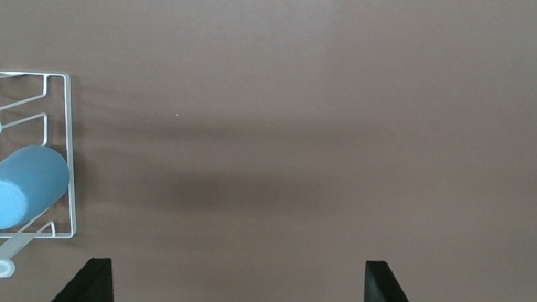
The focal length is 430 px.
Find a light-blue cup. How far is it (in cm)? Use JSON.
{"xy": [30, 179], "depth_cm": 47.3}
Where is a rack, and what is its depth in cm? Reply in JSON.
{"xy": [6, 111], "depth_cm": 56.9}
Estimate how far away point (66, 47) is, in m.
0.559
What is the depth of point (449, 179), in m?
0.609
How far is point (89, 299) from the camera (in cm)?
13.0
